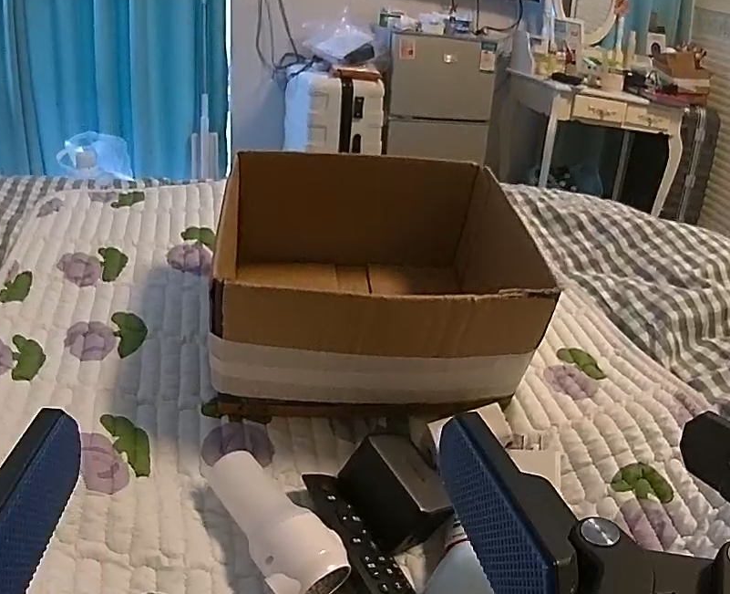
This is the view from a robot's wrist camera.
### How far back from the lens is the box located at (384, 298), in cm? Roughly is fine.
approx. 32 cm

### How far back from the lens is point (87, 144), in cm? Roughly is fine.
approx. 183 cm

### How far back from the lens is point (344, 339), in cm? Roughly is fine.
approx. 33 cm

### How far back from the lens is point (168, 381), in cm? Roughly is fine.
approx. 38 cm

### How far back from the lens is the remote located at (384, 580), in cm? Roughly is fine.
approx. 28 cm

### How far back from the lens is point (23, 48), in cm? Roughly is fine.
approx. 174 cm

